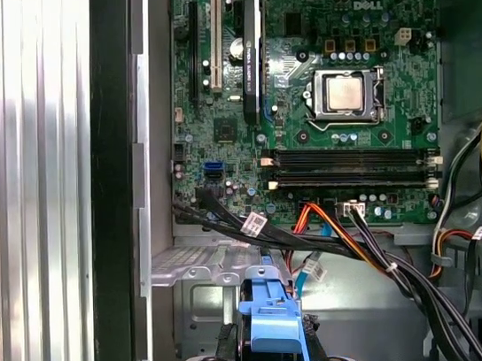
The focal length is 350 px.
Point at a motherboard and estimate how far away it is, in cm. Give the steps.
Location: (305, 90)
Edge pixels: (174, 104), (438, 104)
Size in pixels = 438 − 174 = 264 px
True size ≈ 24.5 cm
Distance from the camera = focal length × true size / size in pixels = 350 × 24.5 / 264 = 32.5 cm
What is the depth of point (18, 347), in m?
0.350
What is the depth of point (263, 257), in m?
0.239
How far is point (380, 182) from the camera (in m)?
0.312
